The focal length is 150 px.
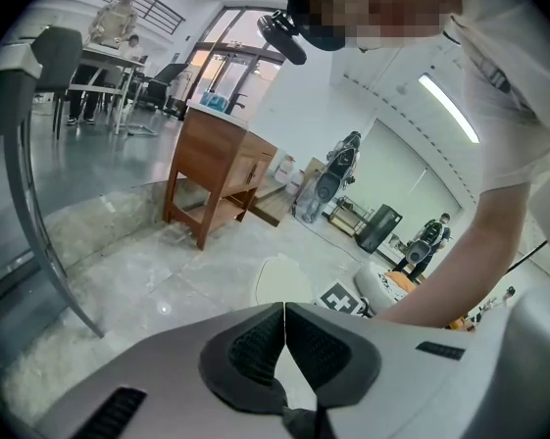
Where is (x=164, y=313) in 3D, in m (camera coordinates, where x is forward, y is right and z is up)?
(0.500, -0.499, -0.402)

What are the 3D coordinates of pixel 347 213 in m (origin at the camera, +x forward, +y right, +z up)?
(3.277, 1.710, 0.170)

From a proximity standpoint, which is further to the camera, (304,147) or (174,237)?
(304,147)

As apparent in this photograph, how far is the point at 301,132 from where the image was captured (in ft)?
9.972

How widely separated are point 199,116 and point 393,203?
4.062m

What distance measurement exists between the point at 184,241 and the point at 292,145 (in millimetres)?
3053

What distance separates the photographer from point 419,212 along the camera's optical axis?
2.894m

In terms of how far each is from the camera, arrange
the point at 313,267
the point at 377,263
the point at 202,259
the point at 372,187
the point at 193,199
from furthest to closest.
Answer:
the point at 372,187 > the point at 377,263 > the point at 313,267 > the point at 193,199 > the point at 202,259

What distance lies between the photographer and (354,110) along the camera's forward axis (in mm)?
2620

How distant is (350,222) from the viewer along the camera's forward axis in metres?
3.310

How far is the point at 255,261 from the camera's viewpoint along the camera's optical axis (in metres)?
1.088

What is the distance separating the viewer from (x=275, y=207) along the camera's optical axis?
1973mm

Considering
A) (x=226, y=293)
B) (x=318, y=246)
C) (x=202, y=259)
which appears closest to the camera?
(x=226, y=293)

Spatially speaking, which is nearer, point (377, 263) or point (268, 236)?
point (268, 236)

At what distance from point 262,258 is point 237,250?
0.673 feet

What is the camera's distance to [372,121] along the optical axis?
2592 mm

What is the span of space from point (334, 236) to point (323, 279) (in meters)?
1.442

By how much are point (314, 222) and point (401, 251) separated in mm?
3024

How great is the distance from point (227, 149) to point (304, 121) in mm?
3060

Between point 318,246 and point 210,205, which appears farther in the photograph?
point 318,246

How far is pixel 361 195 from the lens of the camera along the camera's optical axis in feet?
10.447

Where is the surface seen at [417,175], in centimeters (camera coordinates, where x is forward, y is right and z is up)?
(269.1, 342.8, 115.0)

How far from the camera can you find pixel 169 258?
0.742 meters
